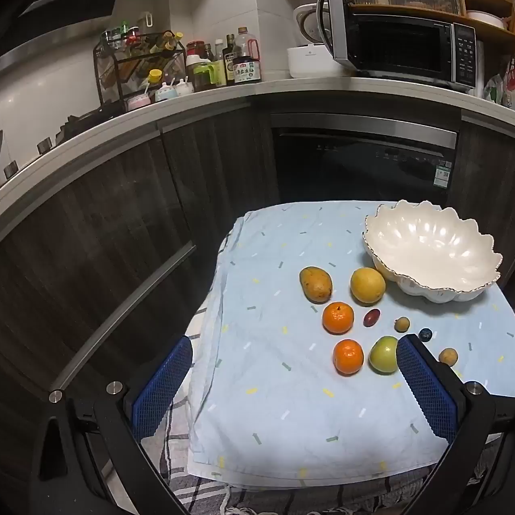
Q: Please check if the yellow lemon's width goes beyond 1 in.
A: yes
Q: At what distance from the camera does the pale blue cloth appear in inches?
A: 10.0 in
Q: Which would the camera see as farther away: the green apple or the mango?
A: the mango
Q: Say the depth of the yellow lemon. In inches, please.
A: 14.5 in
